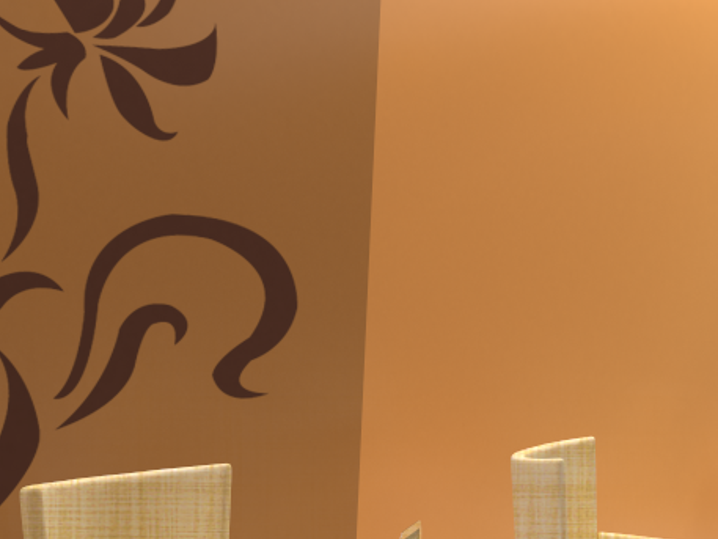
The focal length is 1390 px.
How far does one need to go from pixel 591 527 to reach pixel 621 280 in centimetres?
143

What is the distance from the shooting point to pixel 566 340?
5.80 meters

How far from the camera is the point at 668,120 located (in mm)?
6224

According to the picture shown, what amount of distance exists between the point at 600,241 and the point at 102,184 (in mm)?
2449

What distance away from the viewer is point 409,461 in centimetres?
521

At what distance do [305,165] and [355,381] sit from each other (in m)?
0.80

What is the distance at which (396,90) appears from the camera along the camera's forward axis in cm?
510

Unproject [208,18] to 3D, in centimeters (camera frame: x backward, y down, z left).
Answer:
(-454, -81, 48)

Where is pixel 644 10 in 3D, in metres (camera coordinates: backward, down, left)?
(-6.08, -1.12, -1.24)

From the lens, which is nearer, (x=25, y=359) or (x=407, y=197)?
(x=25, y=359)

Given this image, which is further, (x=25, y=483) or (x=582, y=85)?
(x=582, y=85)

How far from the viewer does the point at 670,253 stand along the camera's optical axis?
6270 millimetres

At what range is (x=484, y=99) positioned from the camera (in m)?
5.42

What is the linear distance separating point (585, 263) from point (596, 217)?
204 millimetres

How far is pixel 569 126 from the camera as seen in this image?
5768mm

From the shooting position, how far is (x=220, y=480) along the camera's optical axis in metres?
3.91

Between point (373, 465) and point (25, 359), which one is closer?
point (25, 359)

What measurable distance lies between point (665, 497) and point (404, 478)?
5.53 feet

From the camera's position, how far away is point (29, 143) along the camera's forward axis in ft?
13.5

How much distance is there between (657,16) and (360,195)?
1925mm

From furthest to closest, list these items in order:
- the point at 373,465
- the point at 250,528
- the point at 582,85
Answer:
the point at 582,85 → the point at 373,465 → the point at 250,528

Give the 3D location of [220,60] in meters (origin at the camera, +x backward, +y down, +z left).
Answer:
(-4.58, -0.68, 0.45)

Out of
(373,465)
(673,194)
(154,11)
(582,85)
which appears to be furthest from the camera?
(673,194)
